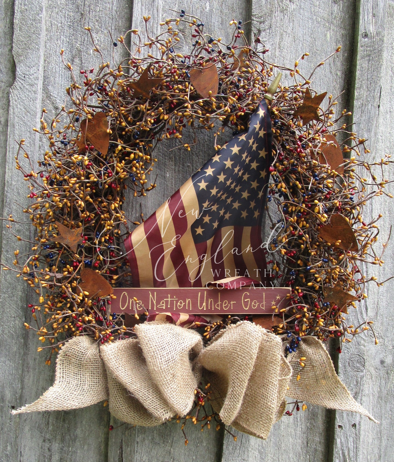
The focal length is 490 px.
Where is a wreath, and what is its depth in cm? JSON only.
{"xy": [128, 162], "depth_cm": 78.3}
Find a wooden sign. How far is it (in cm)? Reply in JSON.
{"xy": [201, 301], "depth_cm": 78.0}
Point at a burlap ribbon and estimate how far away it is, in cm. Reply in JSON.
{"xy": [178, 374], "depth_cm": 70.9}
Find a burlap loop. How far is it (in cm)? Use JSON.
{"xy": [246, 377], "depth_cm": 69.1}
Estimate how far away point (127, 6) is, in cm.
87.5
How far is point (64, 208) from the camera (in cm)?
74.9
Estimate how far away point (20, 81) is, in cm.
85.4
